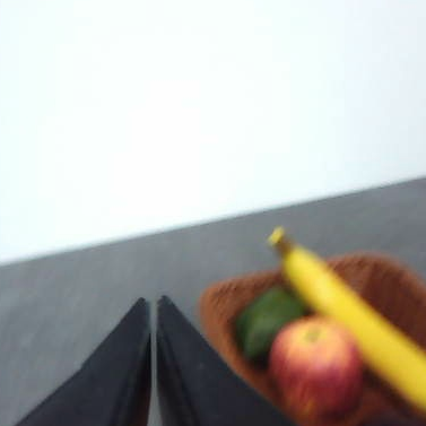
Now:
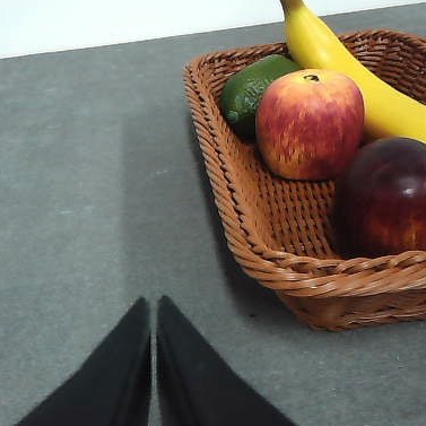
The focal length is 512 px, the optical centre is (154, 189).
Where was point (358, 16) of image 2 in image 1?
[343, 201]
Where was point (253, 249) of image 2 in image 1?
out of view
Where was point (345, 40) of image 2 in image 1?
[335, 267]
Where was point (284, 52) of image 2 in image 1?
[283, 284]
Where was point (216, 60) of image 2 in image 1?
[226, 291]
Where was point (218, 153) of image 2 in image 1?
hidden
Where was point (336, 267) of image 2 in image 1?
out of view
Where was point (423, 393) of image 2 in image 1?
out of view
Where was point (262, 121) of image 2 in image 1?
[275, 373]
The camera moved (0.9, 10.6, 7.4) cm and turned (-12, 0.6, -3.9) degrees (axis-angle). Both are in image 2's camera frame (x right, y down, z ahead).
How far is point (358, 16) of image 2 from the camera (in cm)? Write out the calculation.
Match in image 1: (343, 201)
Lens distortion: small
Without the rotation = (343, 201) rotated by (12, -0.6, 3.9) degrees = (342, 106)
Disparity in y = 106 − 16 = 90 px
Pixels from centre = 106 − 189 = -83 px
Depth = (focal length × move down − pixels from centre × move ahead) / disparity = (512 × 10.6 − (-83) × 7.4) / 90 = (5427.2 − (-614.2)) / 90 = 6041.4 / 90 = 67.1 cm
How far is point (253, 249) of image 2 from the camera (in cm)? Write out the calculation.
Match in image 1: out of view, so can't triangulate
Depth ≈ 22.1 cm
